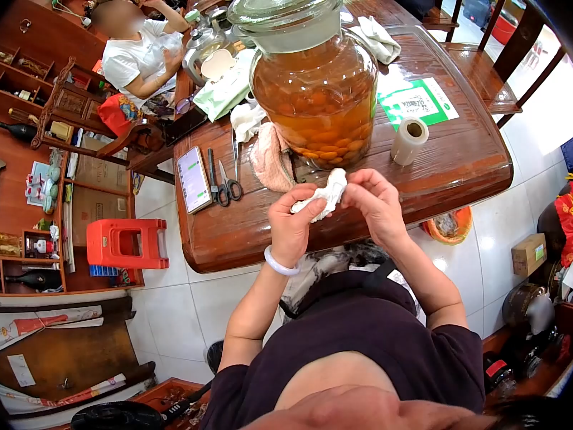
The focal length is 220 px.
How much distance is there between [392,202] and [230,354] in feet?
1.159

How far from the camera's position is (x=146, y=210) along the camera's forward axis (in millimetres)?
1453

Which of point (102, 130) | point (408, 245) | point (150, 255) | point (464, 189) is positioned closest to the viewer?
point (408, 245)

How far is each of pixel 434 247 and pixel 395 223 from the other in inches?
36.15

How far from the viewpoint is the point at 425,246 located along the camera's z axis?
3.117ft

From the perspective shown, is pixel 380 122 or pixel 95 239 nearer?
pixel 380 122

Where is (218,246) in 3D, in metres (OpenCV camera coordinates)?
(-0.152, 0.072, 0.473)

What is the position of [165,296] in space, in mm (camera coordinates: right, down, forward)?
(-813, 558, 1260)

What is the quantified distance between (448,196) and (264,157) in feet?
1.252

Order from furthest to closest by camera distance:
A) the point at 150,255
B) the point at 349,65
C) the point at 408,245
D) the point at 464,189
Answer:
the point at 150,255 > the point at 464,189 > the point at 408,245 > the point at 349,65

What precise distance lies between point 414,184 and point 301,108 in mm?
260

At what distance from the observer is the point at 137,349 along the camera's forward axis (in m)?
1.214

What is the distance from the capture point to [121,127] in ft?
2.741

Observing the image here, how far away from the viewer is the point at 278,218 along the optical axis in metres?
0.306

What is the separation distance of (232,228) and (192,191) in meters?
0.136

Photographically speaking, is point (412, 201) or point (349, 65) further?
point (412, 201)

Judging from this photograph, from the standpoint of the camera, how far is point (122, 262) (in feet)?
3.316

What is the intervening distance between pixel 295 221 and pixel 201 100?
435mm

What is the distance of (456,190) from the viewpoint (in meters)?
0.340

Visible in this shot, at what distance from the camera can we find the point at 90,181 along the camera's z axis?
1.087m

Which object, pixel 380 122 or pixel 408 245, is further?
pixel 380 122

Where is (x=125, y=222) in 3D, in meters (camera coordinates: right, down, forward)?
(-0.935, 0.046, 1.035)

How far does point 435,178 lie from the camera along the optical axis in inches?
13.85
